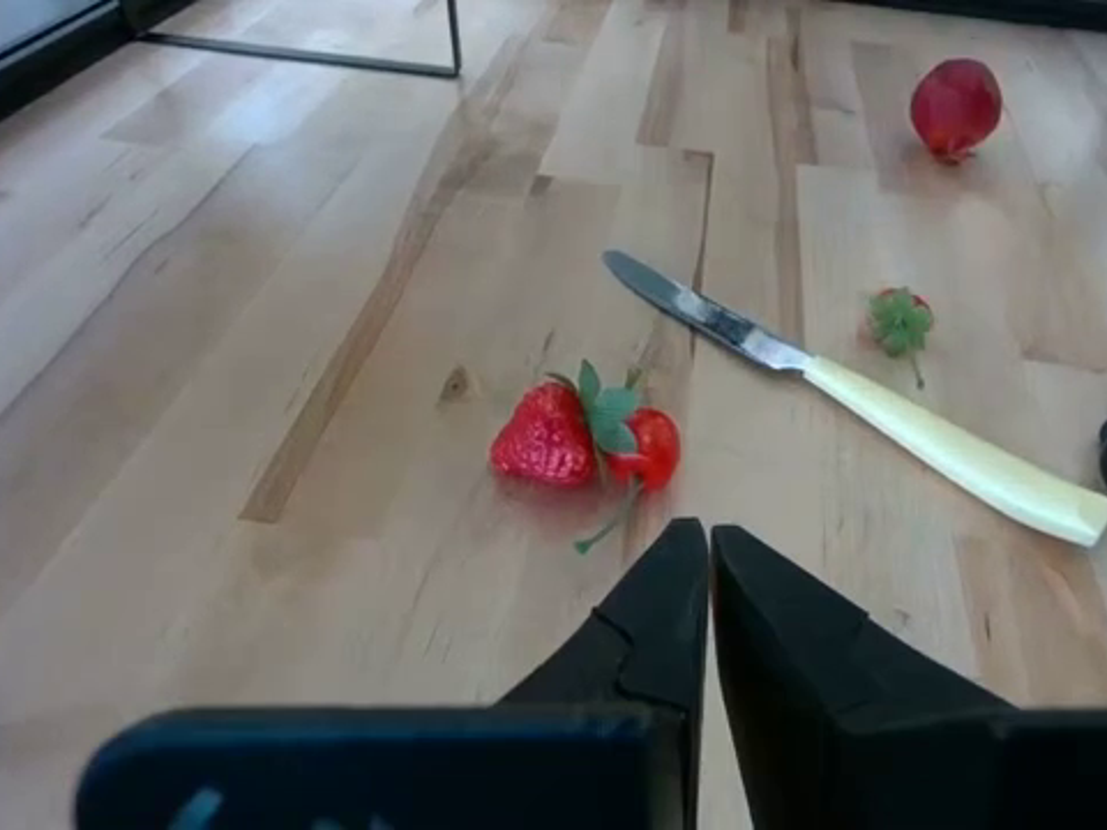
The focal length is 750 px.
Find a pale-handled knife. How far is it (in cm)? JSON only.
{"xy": [1066, 510], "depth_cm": 23.0}
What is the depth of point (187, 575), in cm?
20.8
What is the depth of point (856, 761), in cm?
5.4
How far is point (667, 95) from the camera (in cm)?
44.6
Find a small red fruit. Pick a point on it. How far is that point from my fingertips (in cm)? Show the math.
Where the fingertips would meet: pixel (710, 553), depth ≈ 11.0 cm
Small red fruit: pixel (960, 95), depth ≈ 39.3 cm
Ahead = object depth - fingertip depth = 39.3 - 11.0 = 28.3 cm
Right of the fingertips ≈ 15.9 cm
Down from the fingertips ≈ -19.2 cm
Distance = √(ahead² + right² + down²) = √(28.3² + 15.9² + (-19.2)²) = 37.7 cm
